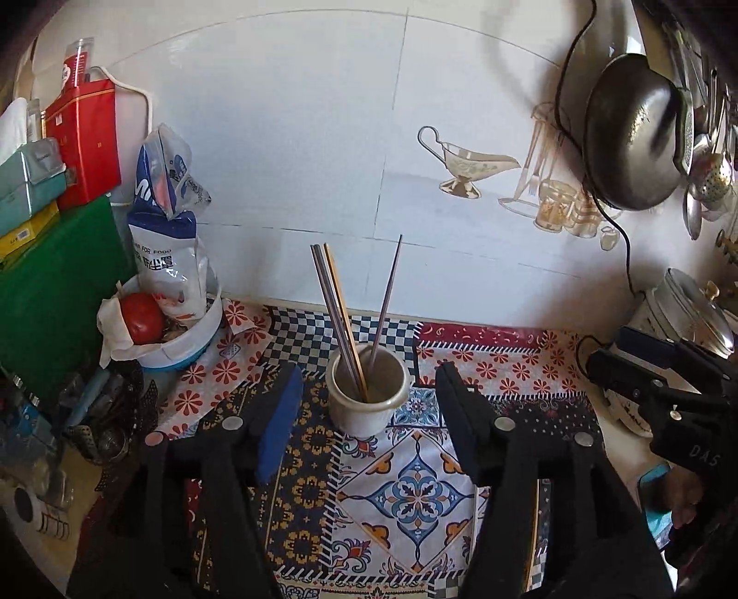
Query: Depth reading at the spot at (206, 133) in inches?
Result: 10.9 inches
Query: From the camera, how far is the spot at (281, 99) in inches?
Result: 10.1 inches
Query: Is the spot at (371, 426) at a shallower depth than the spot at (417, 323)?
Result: Yes
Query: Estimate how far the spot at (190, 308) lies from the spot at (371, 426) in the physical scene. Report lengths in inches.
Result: 10.3 inches
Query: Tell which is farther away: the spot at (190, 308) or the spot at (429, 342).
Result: The spot at (429, 342)
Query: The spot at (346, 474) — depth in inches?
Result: 11.3 inches
